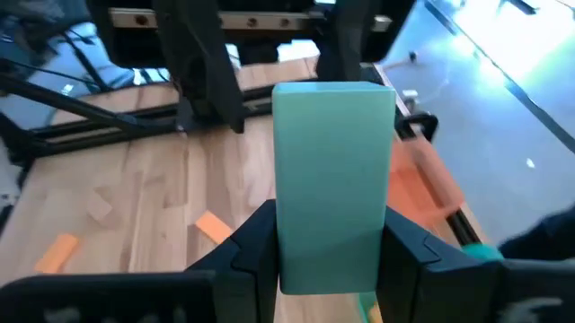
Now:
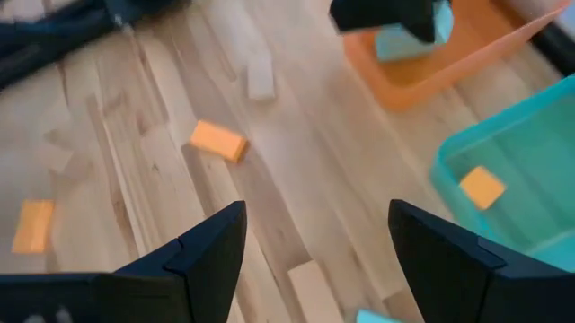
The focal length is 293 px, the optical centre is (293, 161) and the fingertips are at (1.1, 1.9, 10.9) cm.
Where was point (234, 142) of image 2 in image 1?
[225, 233]
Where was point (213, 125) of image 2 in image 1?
[215, 216]
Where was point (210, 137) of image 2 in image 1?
[210, 225]
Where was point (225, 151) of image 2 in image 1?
[217, 238]
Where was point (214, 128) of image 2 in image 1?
[215, 219]
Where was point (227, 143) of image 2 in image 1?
[220, 233]
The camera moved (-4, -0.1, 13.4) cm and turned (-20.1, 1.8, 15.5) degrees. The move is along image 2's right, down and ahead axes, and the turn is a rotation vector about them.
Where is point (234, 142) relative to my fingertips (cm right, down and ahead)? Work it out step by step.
In image 1: (225, 233)
Lens distortion: small
Corrected for the turn = (225, 233) rotated by (20.1, -1.8, -15.5) degrees = (225, 146)
Parallax in x = 225 − 234 = -9 px, too small to triangulate
Depth ≈ 33.9 cm
Right of the camera = (x − centre x) × depth ÷ focal length = (234 − 293) × 33.9 ÷ 293 = -6.8 cm
Down from the camera = (y − centre y) × depth ÷ focal length = (142 − 161) × 33.9 ÷ 293 = -2.2 cm
Offset = (right, down, depth) − fingertips = (-6.8, -2.2, 33.9) − (1.1, 1.9, 10.9) = (-7.9, -4.1, 23.0) cm
Would the fingertips close on that exact spot? no
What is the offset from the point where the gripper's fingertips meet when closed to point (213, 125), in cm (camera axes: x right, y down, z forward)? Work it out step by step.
In image 1: (215, 216)
Lens distortion: small
Corrected for the turn = (215, 216) rotated by (20.1, -1.8, -15.5) degrees = (210, 134)
Parallax in y = 134 − 125 = 9 px, too small to triangulate
Depth ≈ 34.8 cm
Right of the camera ≈ -9.6 cm
Down from the camera ≈ -4.4 cm
Offset = (right, down, depth) − fingertips = (-9.6, -4.4, 34.8) − (1.1, 1.9, 10.9) = (-10.7, -6.3, 23.9) cm
Would the fingertips close on that exact spot? no
